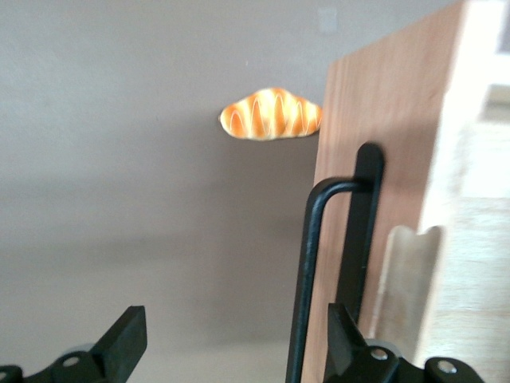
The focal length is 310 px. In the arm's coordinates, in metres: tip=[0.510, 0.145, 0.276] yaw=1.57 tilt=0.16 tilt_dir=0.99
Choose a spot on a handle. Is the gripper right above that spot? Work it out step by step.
Handle: at (306, 271)
Where the gripper would land: (221, 185)
Offset right in the picture ≈ 0.043 m
Offset up in the picture ≈ 0.004 m
Picture right, in the arm's axes = (cos(yaw), sin(yaw)) = (cos(1.57), sin(1.57)) = (0.001, 1.000)
Picture up, in the arm's axes = (-sin(yaw), cos(yaw)) = (-1.000, 0.001)
Move = offset right · picture right + offset up · picture up = 0.043 · (0.001, 1.000) + 0.004 · (-1.000, 0.001) = (-0.004, 0.043) m
New position = tip + move = (0.510, 0.145) + (-0.004, 0.043) = (0.506, 0.188) m
Distance to move = √((-0.004)² + 0.043²) = 0.043 m
Lined up (within 0.02 m)? 0.043 ≥ 0.02, so no
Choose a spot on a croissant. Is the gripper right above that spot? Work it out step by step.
Croissant: at (271, 114)
Where the gripper would land: (221, 185)
Offset right in the picture ≈ 0.064 m
Offset up in the picture ≈ 0.094 m
Picture right, in the arm's axes = (cos(yaw), sin(yaw)) = (cos(1.57), sin(1.57)) = (0.001, 1.000)
Picture up, in the arm's axes = (-sin(yaw), cos(yaw)) = (-1.000, 0.001)
Move = offset right · picture right + offset up · picture up = 0.064 · (0.001, 1.000) + 0.094 · (-1.000, 0.001) = (-0.094, 0.064) m
New position = tip + move = (0.510, 0.145) + (-0.094, 0.064) = (0.416, 0.209) m
Distance to move = √((-0.094)² + 0.064²) = 0.114 m
Lined up (within 0.02 m)? 0.114 ≥ 0.02, so no
